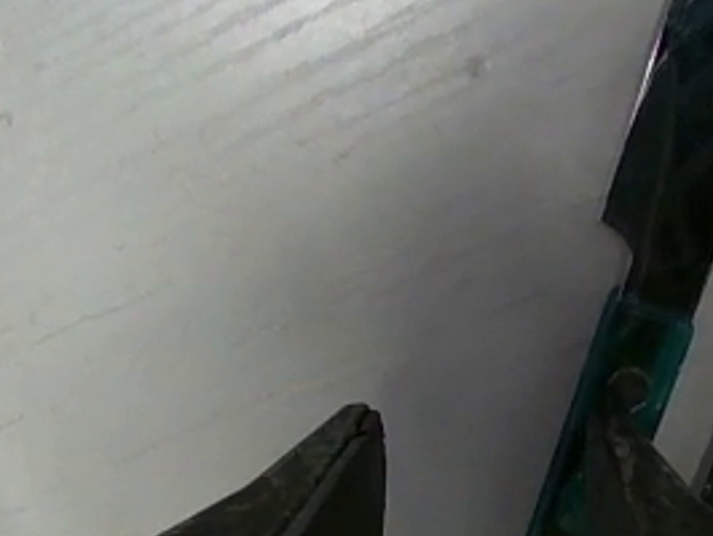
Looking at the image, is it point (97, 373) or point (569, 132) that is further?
point (97, 373)

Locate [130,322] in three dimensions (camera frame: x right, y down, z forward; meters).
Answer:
(-0.033, 0.008, 0.162)

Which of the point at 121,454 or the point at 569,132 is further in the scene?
the point at 121,454

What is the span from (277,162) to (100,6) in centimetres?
3.1

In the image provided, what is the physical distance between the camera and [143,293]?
6.32 inches

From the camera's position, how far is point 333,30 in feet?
0.48

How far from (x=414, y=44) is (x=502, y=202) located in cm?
2.5

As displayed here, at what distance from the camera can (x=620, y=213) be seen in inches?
5.65

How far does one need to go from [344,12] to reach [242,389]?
5.8 centimetres

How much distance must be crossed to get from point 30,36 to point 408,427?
0.08 meters

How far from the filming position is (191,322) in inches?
6.32

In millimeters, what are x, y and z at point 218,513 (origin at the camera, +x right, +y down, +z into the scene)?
(-13, 24, 104)

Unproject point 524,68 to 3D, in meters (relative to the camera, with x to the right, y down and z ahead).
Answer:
(0.023, -0.027, 0.142)

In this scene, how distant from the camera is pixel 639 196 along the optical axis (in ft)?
0.47

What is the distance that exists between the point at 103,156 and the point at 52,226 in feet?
0.04

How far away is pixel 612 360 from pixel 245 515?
0.07 m

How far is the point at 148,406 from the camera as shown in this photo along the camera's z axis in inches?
6.52

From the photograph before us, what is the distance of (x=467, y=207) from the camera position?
148mm

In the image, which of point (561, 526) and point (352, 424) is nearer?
point (352, 424)

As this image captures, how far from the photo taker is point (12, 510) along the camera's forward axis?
0.17 m

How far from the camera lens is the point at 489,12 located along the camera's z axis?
14.1 centimetres
